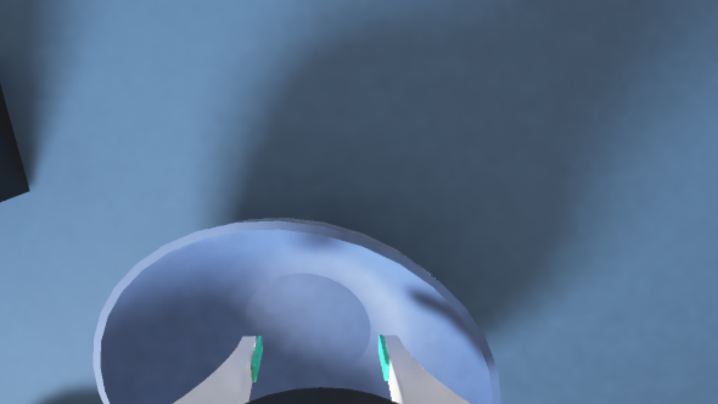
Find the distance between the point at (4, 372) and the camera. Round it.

24 centimetres

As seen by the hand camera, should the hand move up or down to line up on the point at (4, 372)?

down

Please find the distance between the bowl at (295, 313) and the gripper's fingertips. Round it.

4 centimetres

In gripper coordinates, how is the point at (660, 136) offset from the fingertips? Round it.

right by 14 centimetres, up by 9 centimetres and forward by 2 centimetres

